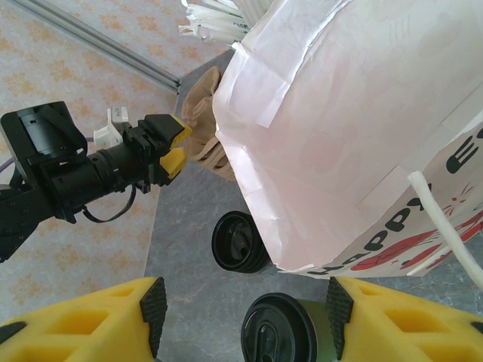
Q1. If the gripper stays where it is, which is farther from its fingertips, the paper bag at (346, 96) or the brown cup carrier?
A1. The brown cup carrier.

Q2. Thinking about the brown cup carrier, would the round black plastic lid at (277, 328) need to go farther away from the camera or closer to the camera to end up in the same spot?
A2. Farther.

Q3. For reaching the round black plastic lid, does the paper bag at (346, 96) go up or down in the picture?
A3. Down.

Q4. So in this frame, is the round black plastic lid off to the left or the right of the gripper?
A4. Right.

